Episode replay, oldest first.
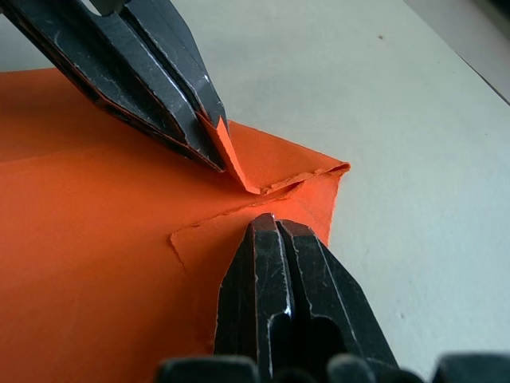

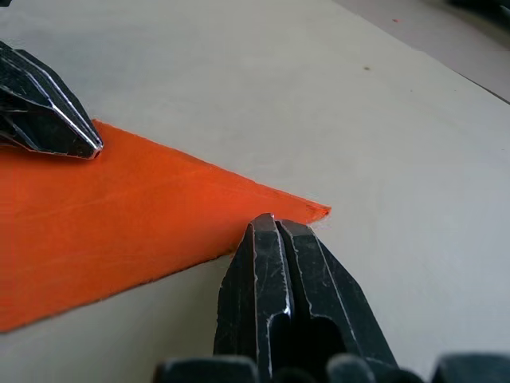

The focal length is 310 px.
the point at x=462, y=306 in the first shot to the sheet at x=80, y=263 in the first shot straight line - 13 centimeters.
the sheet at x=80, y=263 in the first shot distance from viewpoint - 9 centimeters.
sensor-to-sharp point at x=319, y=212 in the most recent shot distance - 12 centimeters.
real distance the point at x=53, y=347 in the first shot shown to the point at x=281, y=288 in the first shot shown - 6 centimeters.
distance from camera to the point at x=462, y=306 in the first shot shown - 11 centimeters.
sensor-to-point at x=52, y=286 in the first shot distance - 8 centimeters.
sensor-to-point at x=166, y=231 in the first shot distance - 10 centimeters.
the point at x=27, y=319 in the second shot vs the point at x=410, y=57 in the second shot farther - The point at x=410, y=57 in the second shot.
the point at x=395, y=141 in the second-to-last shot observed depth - 15 centimeters.
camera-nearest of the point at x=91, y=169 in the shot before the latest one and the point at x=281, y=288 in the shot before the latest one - The point at x=281, y=288 in the shot before the latest one.
